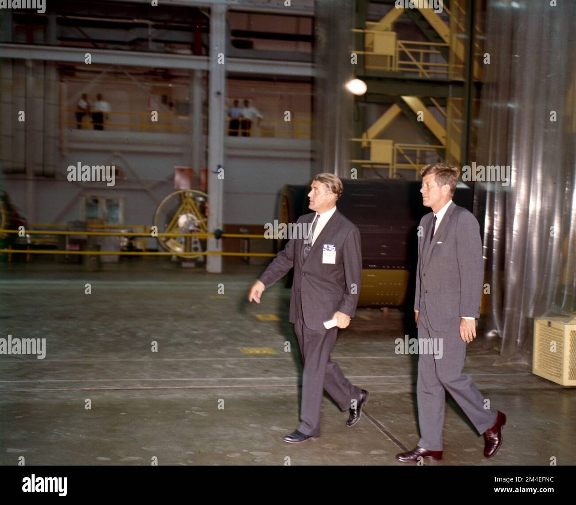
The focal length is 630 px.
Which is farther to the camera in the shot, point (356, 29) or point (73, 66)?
point (73, 66)

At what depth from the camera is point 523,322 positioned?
725cm

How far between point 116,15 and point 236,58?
794cm

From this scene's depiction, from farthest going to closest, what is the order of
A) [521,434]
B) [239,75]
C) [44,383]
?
1. [239,75]
2. [44,383]
3. [521,434]

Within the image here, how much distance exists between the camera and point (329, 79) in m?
13.7

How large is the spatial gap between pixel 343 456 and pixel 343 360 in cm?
300

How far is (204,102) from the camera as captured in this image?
23.1 metres

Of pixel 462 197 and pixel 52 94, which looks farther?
pixel 52 94

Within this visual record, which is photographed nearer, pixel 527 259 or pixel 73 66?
pixel 527 259

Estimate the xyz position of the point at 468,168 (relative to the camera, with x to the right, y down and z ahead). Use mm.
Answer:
(2786, -1302, 9766)

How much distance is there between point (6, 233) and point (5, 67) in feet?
18.5

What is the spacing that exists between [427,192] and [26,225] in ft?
55.0

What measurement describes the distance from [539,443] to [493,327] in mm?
3305

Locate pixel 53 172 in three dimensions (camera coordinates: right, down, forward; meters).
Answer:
(-7.48, -2.56, 20.17)

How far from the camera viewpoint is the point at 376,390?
6.11 meters

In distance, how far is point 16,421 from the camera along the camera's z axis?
488 centimetres

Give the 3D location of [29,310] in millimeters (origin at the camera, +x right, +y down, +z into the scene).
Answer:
(-4051, 911, 9898)

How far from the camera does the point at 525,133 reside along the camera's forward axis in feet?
24.3

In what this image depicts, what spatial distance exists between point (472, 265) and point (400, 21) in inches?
916

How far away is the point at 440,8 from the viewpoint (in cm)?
1656

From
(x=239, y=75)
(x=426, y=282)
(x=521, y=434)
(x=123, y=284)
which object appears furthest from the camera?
(x=239, y=75)

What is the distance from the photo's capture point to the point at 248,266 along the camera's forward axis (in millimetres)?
18984

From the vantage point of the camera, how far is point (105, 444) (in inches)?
175
